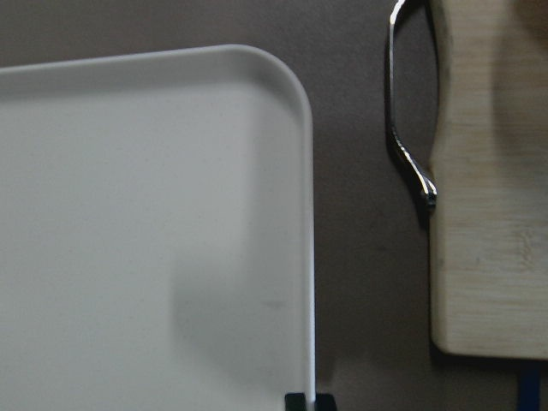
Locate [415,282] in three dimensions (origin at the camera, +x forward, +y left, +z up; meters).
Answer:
(0.177, -0.063, -0.035)

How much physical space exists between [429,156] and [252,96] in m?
0.086

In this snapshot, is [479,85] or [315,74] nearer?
[479,85]

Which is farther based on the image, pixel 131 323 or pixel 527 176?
pixel 131 323

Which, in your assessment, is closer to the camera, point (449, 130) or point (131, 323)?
point (449, 130)

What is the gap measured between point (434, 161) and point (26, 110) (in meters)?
0.203

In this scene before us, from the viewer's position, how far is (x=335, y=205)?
0.184 meters

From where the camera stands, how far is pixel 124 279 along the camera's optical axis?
0.191 meters

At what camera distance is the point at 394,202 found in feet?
0.592

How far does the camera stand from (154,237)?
0.625 feet

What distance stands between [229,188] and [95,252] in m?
0.074

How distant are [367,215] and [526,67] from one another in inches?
3.48

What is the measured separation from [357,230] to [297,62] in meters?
0.085

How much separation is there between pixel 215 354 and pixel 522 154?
0.515 ft

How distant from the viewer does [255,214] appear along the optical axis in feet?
0.602

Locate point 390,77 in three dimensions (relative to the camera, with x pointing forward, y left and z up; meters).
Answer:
(0.183, -0.053, 0.059)

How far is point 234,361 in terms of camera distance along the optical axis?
0.179 meters

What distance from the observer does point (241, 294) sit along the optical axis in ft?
0.595

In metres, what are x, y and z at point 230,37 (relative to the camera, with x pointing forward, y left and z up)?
(0.195, 0.022, 0.082)

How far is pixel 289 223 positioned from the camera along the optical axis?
18.1 cm

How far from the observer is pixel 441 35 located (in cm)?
17.3
